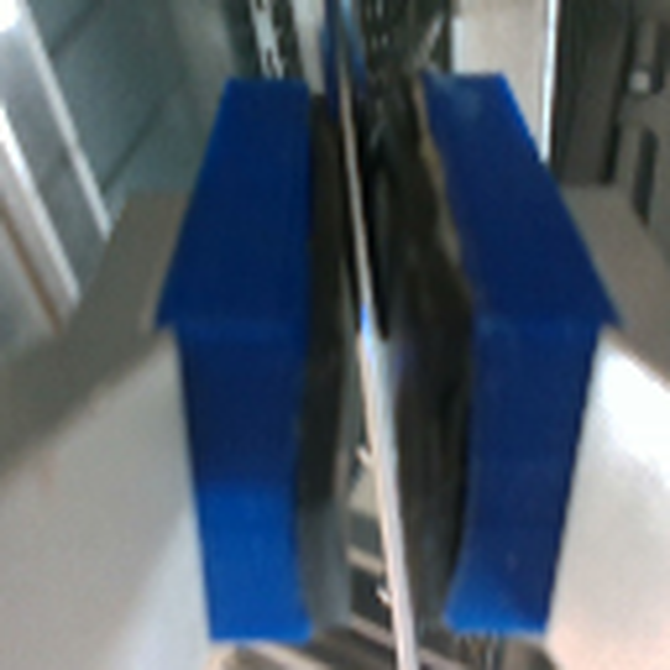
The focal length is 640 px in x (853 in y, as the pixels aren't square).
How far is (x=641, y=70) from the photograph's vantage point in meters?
0.239

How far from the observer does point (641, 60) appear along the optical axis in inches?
9.47

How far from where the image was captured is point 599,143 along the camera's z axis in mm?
219

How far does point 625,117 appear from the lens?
230 mm
